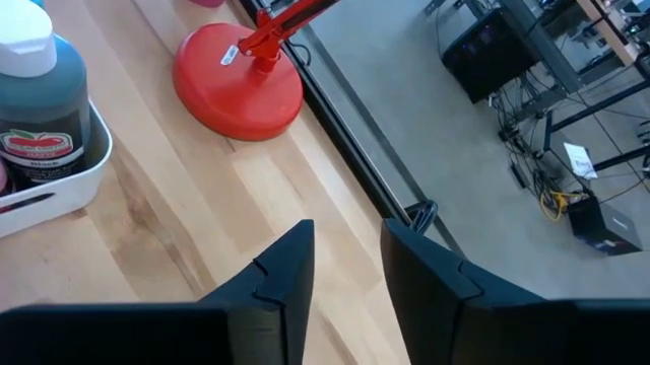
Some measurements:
Input: The distance from the gripper fingertips to the bottle at (44, 89) is what in cm?
Output: 16.1 centimeters
